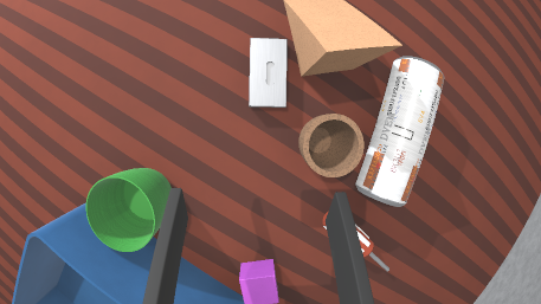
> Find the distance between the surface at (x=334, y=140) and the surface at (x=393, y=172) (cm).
6.5
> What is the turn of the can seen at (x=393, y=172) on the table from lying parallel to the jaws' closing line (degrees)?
74
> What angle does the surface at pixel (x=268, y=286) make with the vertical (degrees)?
90
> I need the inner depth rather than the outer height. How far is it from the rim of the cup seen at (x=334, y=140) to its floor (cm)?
5.6
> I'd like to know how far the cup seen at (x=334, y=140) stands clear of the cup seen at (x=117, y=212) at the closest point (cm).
12.4
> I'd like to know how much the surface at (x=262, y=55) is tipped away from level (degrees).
1
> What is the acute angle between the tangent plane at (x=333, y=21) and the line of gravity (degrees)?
39
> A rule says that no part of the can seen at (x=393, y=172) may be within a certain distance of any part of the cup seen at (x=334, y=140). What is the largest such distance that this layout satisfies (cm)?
2.0
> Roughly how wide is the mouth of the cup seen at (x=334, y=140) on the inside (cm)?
4.0
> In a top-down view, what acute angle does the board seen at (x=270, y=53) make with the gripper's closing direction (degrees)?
90
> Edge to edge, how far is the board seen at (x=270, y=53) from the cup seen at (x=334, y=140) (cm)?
2.4
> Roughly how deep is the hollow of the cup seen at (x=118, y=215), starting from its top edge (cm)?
6.6
